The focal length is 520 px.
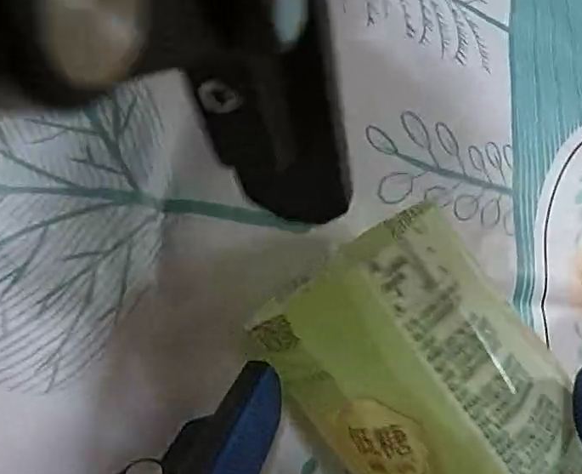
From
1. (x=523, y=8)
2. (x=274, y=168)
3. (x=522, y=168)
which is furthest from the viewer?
(x=523, y=8)

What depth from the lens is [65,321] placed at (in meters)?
0.120

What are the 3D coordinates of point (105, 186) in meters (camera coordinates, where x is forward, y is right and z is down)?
(0.129, -0.049, -0.012)

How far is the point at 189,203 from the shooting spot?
0.138m

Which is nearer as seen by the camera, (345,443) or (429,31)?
(345,443)

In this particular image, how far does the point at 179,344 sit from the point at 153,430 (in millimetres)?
23

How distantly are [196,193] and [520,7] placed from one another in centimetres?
18.2

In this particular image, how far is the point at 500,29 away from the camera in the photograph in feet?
0.675

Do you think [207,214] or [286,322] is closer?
[286,322]

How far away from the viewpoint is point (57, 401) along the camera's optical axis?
0.115 m

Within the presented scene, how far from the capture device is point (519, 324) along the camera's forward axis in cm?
11.0

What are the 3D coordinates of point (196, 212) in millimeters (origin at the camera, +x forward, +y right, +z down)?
(139, -26, -6)

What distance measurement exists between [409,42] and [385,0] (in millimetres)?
19

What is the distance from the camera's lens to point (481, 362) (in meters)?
0.102

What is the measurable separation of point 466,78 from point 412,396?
0.456 ft

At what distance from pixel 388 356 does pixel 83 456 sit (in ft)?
0.265

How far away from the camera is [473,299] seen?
4.17 inches

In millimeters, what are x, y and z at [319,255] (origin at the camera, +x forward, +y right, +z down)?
(151, 8, 5)

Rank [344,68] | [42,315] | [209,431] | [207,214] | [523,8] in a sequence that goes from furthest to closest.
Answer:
[523,8] → [344,68] → [207,214] → [42,315] → [209,431]

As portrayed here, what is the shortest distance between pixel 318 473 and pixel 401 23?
0.516 feet

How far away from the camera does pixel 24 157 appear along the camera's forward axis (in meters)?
0.121

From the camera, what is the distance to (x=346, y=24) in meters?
0.171
